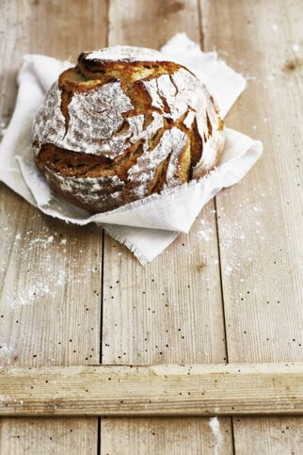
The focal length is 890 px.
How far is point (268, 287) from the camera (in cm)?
106.0
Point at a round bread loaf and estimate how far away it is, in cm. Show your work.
Pixel: (125, 129)
Edge pixels: (33, 148), (215, 108)
Span in the image = √((215 - 33)² + (148 - 108)²) = 186 px
True span ≈ 22.0 cm
Distance = focal length · true span / span in the image = 890 · 22.0 / 186 = 105.3 cm
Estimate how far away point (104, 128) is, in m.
1.035
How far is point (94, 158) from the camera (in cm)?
103.8
